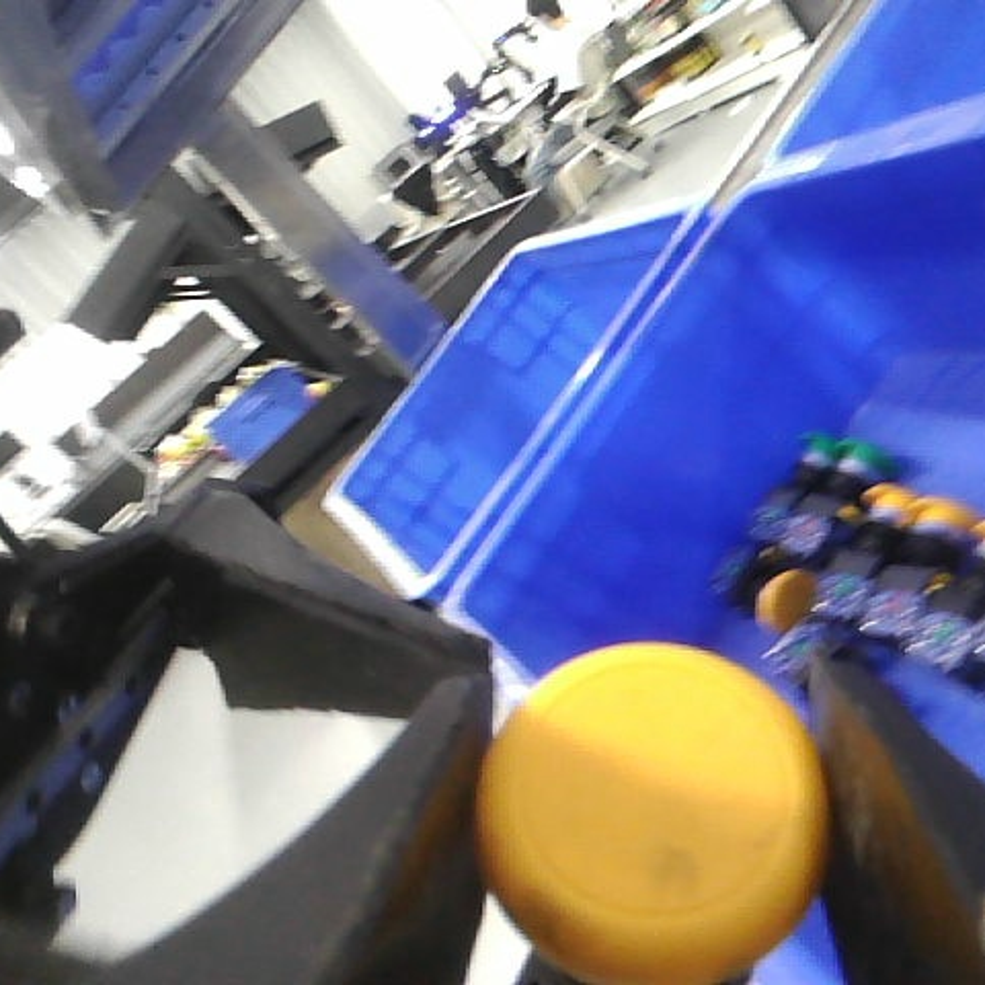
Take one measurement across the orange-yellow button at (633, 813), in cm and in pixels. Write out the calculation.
Actual size ≈ 3.5 cm
Endpoints: (479, 813), (825, 813)
Size in pixels = 825 - 479 = 346 px
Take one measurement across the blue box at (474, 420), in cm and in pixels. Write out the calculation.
Actual size ≈ 32.8 cm
Endpoints: (375, 558), (617, 222)
Size in pixels = sqrt((617 - 375)^2 + (558 - 222)^2) = 414 px
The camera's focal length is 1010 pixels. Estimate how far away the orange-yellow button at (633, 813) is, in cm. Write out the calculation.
Depth = focal length * actual size / size in pixels = 1010 * 3.5 / 346 = 10.2 cm
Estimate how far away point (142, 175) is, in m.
0.853
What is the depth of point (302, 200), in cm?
94.8
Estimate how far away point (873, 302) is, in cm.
64.1
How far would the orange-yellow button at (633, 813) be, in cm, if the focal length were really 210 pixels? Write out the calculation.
Depth = focal length * actual size / size in pixels = 210 * 3.5 / 346 = 2.1 cm
